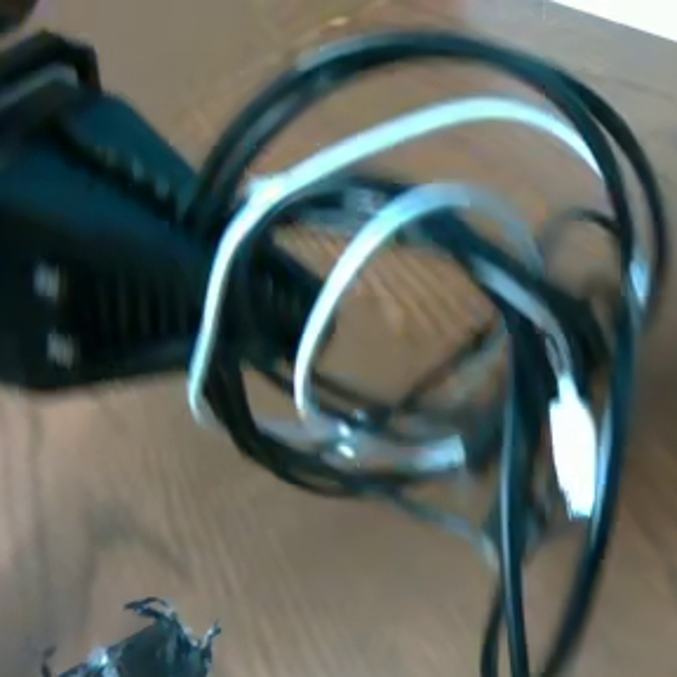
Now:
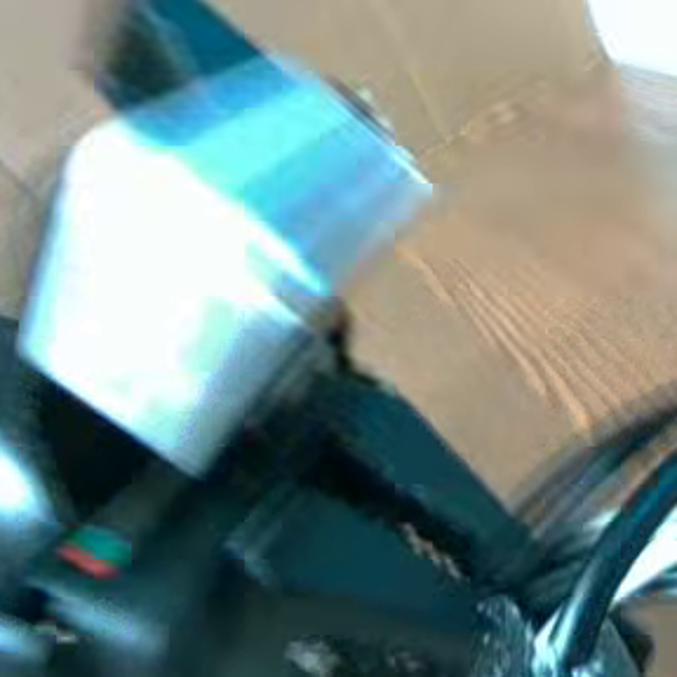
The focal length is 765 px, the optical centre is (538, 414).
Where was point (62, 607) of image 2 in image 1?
moved
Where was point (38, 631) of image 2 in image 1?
moved
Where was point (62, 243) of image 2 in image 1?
moved
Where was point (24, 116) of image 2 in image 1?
out of view
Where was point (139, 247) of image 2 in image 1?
out of view
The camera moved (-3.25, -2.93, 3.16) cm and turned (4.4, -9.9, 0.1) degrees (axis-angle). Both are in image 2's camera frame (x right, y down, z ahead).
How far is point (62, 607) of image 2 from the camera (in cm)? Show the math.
Match in image 1: it moved, so can't triangulate
Estimated depth ≈ 10.7 cm
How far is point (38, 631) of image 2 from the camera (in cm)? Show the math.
Match in image 1: it moved, so can't triangulate
Estimated depth ≈ 10.6 cm
